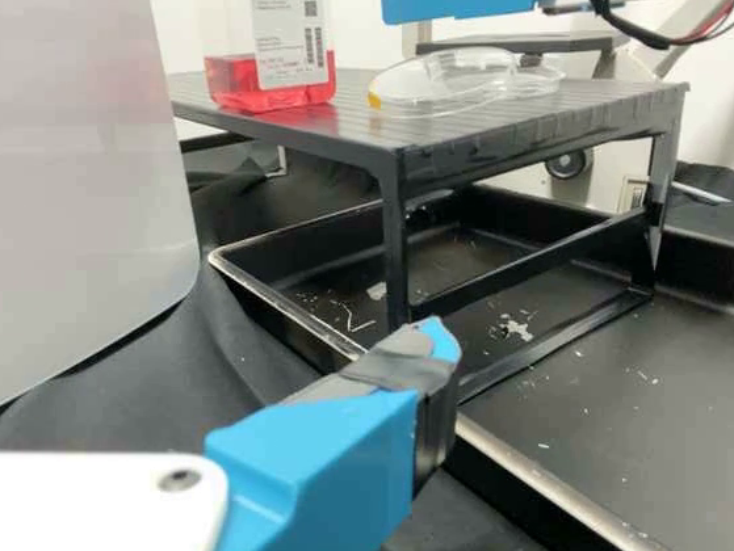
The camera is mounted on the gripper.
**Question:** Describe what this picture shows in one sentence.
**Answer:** A blue and white gripper part wrapped in tape reaches toward a black raised stand holding a labelled container of red liquid and a clear curved plastic item, with dark trays scattered with pale scraps below.

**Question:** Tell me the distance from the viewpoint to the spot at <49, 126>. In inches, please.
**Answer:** About 13.6 inches.

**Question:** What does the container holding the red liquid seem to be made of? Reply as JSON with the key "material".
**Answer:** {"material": "clear plastic"}

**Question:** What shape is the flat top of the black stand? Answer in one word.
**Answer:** Rectangular

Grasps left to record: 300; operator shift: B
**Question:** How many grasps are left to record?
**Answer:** There are 300 grasps left to record.

